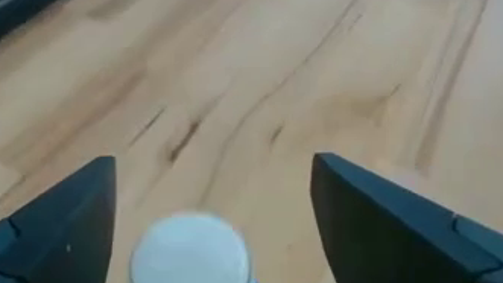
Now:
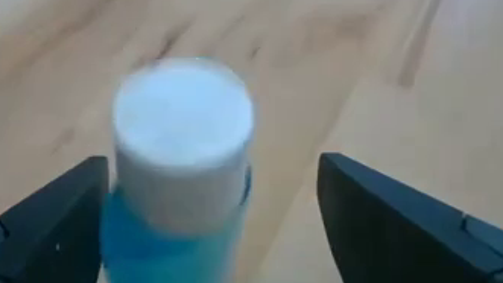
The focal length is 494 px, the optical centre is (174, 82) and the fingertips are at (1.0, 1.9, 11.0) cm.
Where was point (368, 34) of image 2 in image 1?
[384, 117]
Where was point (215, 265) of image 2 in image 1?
out of view
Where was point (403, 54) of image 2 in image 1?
[420, 135]
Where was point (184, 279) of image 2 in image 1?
out of view
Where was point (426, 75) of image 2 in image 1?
[443, 159]
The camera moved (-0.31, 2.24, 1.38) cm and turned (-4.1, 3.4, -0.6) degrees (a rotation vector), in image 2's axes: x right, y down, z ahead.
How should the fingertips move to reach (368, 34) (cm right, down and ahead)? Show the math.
Same point in image 1: (384, 117)
Lens distortion: small
Corrected for the turn = (384, 117) rotated by (4.1, -3.4, 0.6) degrees = (350, 83)
Shift in y = 83 - 34 = 49 px
Pixels from centre = 83 - 82 = 1 px
Depth = (focal length * move down - pixels from centre * move ahead) / shift = (494 * 2.24 - 1 * 1.38) / 49 = (1106.56 - 1.38) / 49 = 1105.18 / 49 = 22.6 cm
Right of the camera = (x - centre x) * depth / focal length = (368 - 174) * 22.6 / 494 = 8.9 cm
Down from the camera = (y - centre y) * depth / focal length = (34 - 82) * 22.6 / 494 = -2.2 cm
Offset = (right, down, depth) - fingertips = (8.9, -2.2, 22.6) - (1.0, 1.9, 11.0) = (7.9, -4.1, 11.6) cm
Between the fingers? no
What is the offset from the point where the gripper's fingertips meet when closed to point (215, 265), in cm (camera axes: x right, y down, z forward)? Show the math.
Same point in image 1: out of view, so can't triangulate
Depth ≈ 9.7 cm
Right of the camera = (x - centre x) * depth / focal length = (215 - 174) * 9.7 / 494 = 0.8 cm
Down from the camera = (y - centre y) * depth / focal length = (265 - 82) * 9.7 / 494 = 3.6 cm
Offset = (right, down, depth) - fingertips = (0.8, 3.6, 9.7) - (1.0, 1.9, 11.0) = (-0.2, 1.7, -1.3) cm
Between the fingers? maybe
